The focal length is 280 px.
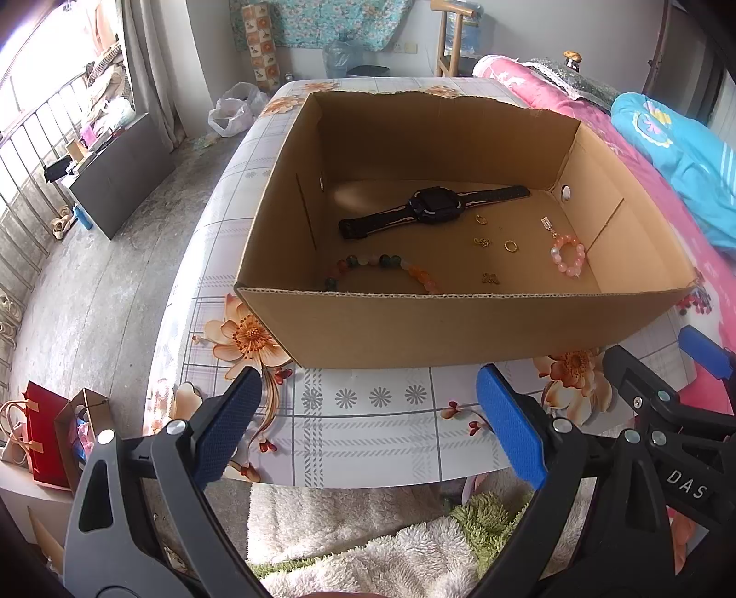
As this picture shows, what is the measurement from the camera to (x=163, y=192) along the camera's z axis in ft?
3.641

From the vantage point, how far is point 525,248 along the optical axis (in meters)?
0.254

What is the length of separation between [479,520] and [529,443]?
7.10 inches

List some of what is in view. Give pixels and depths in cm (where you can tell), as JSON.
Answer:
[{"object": "open cardboard box", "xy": [461, 331], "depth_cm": 13.8}, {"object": "floral worktop", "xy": [368, 414], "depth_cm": 18.5}, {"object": "ring", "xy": [511, 246]}, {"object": "black smartwatch", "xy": [427, 209], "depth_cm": 26.2}, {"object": "multicoloured bead bracelet", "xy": [381, 262]}]

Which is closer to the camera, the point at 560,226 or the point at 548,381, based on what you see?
the point at 548,381

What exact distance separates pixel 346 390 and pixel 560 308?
149 mm

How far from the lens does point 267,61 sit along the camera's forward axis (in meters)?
1.314

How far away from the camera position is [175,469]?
0.156ft

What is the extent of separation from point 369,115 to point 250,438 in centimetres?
29.8

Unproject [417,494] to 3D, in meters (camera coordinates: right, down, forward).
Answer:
(0.043, 0.185, 0.209)

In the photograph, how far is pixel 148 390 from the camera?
195mm

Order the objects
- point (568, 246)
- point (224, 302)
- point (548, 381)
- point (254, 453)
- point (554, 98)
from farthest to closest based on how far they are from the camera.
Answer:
point (554, 98) → point (568, 246) → point (224, 302) → point (548, 381) → point (254, 453)

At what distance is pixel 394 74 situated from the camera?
5.292 ft

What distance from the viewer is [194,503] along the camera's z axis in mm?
40

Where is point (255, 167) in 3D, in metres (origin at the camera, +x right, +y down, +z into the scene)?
(-0.155, -0.170, 0.334)

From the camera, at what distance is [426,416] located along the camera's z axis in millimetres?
184

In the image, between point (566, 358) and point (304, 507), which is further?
point (566, 358)

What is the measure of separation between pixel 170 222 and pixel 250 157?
0.950m
